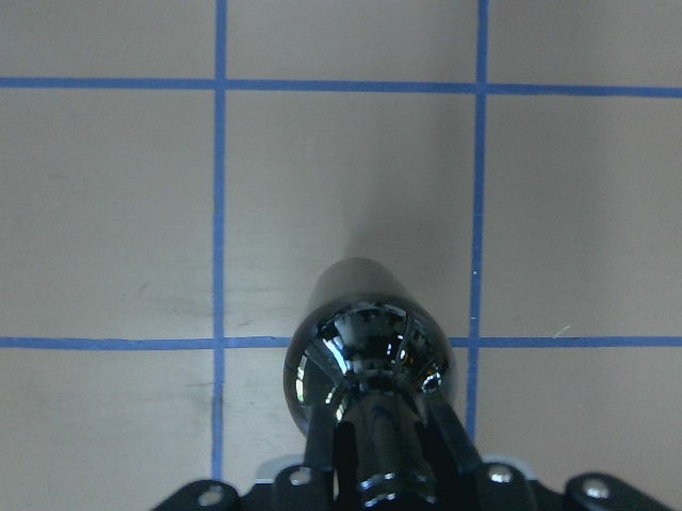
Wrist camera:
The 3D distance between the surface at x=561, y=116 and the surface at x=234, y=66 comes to 306 mm.
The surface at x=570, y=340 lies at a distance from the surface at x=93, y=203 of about 465 mm.
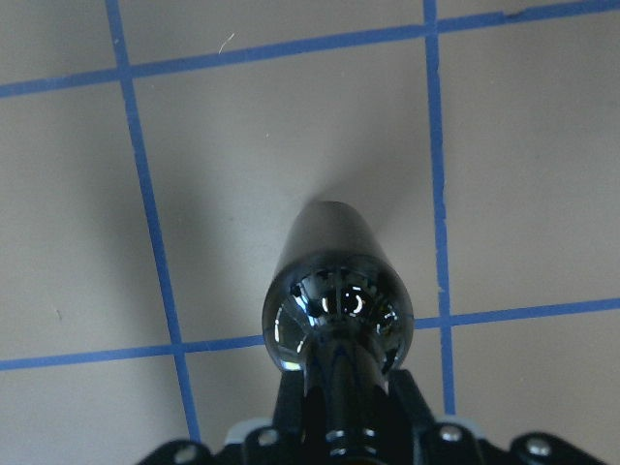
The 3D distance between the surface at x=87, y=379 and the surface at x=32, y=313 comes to 82 mm.
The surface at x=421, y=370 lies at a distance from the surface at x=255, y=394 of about 160 mm.
